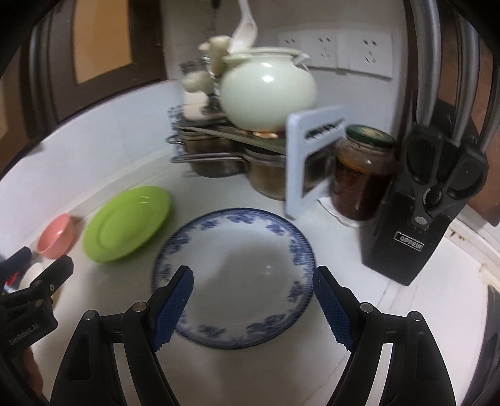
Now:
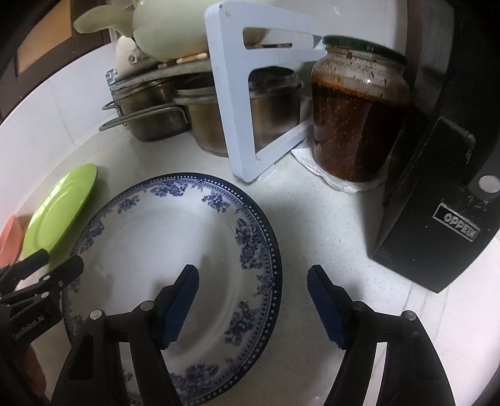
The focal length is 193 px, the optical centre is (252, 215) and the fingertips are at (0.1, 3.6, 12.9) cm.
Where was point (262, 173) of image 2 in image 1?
[302, 213]
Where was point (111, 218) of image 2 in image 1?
[196, 233]
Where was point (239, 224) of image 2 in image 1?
[291, 244]
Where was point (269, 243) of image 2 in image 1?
[311, 258]
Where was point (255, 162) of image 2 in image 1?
[300, 206]
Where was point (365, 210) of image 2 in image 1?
[363, 237]
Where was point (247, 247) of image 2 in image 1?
[297, 257]
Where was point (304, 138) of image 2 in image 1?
[327, 190]
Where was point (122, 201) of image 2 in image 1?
[203, 222]
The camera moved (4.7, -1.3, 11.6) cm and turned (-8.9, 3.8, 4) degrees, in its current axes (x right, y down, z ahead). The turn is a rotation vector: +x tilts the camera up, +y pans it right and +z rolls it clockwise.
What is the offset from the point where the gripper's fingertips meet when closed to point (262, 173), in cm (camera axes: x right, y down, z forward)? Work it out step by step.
In image 1: (302, 213)
Lens distortion: small
With the camera's turn undone = (302, 213) rotated by (8.9, -3.8, -4) degrees = (288, 180)
Parallax in x = 288 − 262 = 26 px
Pixels from centre = 288 − 252 = 36 px
Depth = (focal length × move right − pixels from centre × move ahead) ÷ parallax = (193 × 4.7 − 36 × 11.6) ÷ 26 = (907.1 − 417.6) ÷ 26 = 489.5 ÷ 26 = 18.8 cm
Right of the camera = (x − centre x) × depth ÷ focal length = (262 − 252) × 18.8 ÷ 193 = 1.0 cm
Down from the camera = (y − centre y) × depth ÷ focal length = (173 − 215) × 18.8 ÷ 193 = -4.1 cm
Offset = (right, down, depth) − fingertips = (1.0, -4.1, 18.8) − (0.1, 3.6, 12.9) = (0.9, -7.7, 5.9) cm
If I closed now, would that point be between the fingertips? no
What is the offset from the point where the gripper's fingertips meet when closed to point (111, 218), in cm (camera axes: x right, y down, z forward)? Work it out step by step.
In image 1: (196, 233)
Lens distortion: too large to triangulate
Depth by eye ≈ 17.2 cm
Right of the camera ≈ -15.6 cm
Down from the camera ≈ 0.4 cm
Offset = (right, down, depth) − fingertips = (-15.6, 0.4, 17.2) − (0.1, 3.6, 12.9) = (-15.7, -3.2, 4.3) cm
If I closed now, would that point be between the fingertips? no
